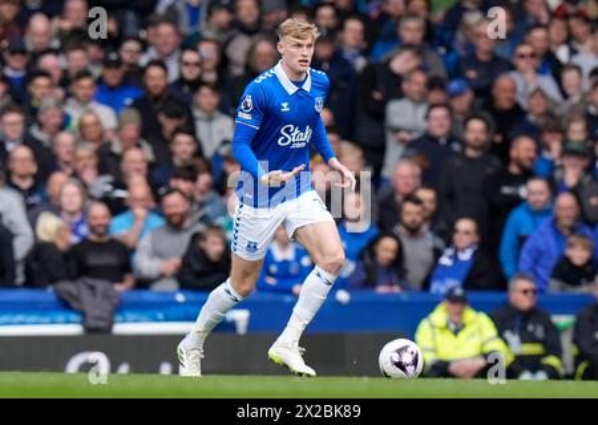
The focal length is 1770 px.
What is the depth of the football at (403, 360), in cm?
1286.7
